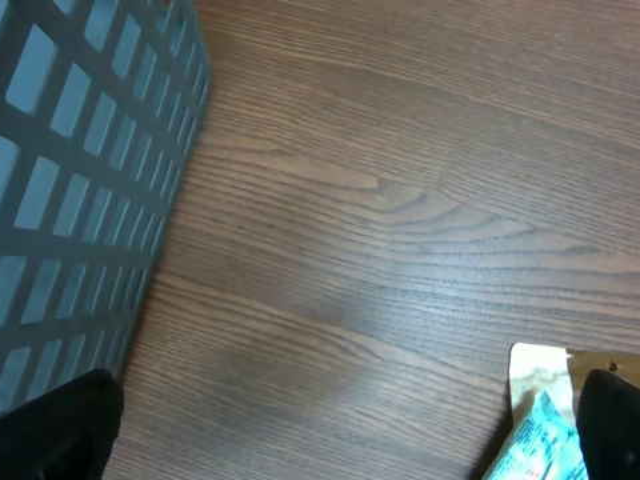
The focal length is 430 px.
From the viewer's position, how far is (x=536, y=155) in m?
0.354

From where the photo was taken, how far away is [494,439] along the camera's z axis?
323 millimetres

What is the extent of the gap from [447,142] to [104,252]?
0.880ft

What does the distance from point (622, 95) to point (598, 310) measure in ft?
0.617

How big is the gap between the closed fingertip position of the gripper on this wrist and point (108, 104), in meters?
0.164

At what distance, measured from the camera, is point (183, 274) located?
1.139ft

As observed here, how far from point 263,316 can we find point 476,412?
18.1 cm

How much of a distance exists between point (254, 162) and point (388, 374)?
0.201 meters

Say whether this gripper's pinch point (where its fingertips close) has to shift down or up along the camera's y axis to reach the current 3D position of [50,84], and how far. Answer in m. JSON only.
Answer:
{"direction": "up", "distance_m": 0.086}

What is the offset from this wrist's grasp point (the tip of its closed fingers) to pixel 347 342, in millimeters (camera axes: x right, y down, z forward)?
(17, 45, 242)

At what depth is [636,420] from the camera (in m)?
0.070

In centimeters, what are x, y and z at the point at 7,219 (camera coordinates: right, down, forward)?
(-10.3, -0.7, 14.7)

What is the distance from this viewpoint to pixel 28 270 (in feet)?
0.546

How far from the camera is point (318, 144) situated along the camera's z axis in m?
0.360

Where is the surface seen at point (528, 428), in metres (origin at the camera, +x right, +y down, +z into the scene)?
(0.146, 0.132, 0.294)

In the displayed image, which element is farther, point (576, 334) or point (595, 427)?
point (576, 334)

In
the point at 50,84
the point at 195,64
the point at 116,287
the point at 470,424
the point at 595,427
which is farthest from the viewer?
the point at 470,424

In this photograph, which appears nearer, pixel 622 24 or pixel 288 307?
pixel 288 307

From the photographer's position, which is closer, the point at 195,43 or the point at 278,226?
the point at 195,43

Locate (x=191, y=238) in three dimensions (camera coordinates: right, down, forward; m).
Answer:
(-0.102, -0.002, 0.351)

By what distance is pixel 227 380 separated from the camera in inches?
13.18

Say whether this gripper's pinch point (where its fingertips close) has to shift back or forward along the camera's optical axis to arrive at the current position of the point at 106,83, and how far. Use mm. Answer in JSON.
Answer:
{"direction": "forward", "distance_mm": 89}

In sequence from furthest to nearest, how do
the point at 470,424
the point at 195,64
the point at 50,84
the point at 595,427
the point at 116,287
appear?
the point at 470,424 > the point at 195,64 > the point at 116,287 > the point at 50,84 > the point at 595,427

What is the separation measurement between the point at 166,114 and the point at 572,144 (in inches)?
12.58

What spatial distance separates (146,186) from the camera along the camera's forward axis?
0.260m

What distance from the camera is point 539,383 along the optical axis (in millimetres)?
323

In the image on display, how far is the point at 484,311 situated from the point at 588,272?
9.3 cm
